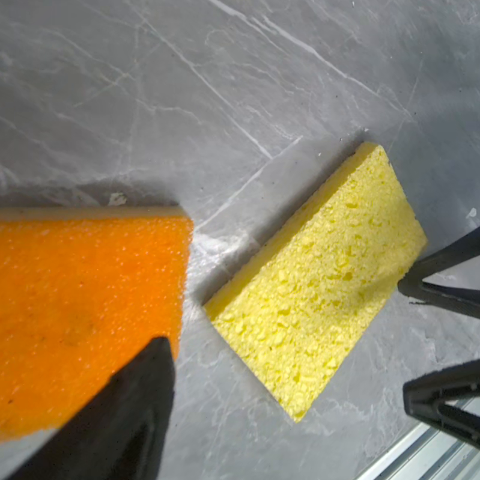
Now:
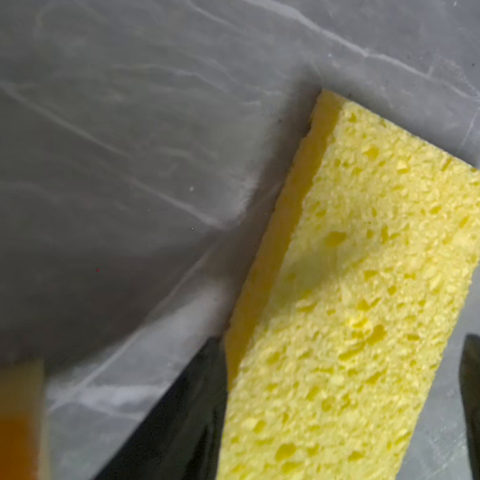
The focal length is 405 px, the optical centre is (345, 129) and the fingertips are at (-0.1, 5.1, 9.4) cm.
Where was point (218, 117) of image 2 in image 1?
[274, 96]
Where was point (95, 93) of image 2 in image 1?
[223, 73]
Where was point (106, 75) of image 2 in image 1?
[229, 66]
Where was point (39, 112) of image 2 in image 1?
[200, 78]
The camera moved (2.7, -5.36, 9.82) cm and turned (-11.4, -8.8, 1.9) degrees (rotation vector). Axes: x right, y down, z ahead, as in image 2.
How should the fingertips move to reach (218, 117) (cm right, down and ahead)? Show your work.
Match in image 1: (274, 96)
Lens distortion: small
Corrected for the turn = (274, 96) rotated by (11.4, 8.8, -1.9) degrees = (333, 15)
Disparity in x = 333 - 218 = 115 px
Pixels from centre = 333 - 345 = -12 px
Depth = (focal length * move right - pixels from centre * move ahead) / disparity = (405 * 2.7 - (-12) * 9.82) / 115 = (1093.5 - (-117.84)) / 115 = 1211.34 / 115 = 10.5 cm
Right of the camera = (x - centre x) * depth / focal length = (218 - 345) * 10.5 / 405 = -3.3 cm
Down from the camera = (y - centre y) * depth / focal length = (117 - 129) * 10.5 / 405 = -0.3 cm
Offset = (right, down, depth) - fingertips = (-3.3, -0.3, 10.5) - (-0.1, 5.1, 9.4) = (-3.2, -5.4, 1.1) cm
Between the fingers? no
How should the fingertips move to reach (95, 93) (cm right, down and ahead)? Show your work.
Match in image 1: (223, 73)
Lens distortion: small
Corrected for the turn = (223, 73) rotated by (11.4, 8.8, -1.9) degrees = (281, -6)
Disparity in x = 281 - 95 = 186 px
Pixels from centre = 281 - 345 = -64 px
Depth = (focal length * move right - pixels from centre * move ahead) / disparity = (405 * 2.7 - (-64) * 9.82) / 186 = (1093.5 - (-628.48)) / 186 = 1721.98 / 186 = 9.3 cm
Right of the camera = (x - centre x) * depth / focal length = (95 - 345) * 9.3 / 405 = -5.7 cm
Down from the camera = (y - centre y) * depth / focal length = (93 - 129) * 9.3 / 405 = -0.8 cm
Offset = (right, down, depth) - fingertips = (-5.7, -0.8, 9.3) - (-0.1, 5.1, 9.4) = (-5.6, -5.9, -0.1) cm
Between the fingers? no
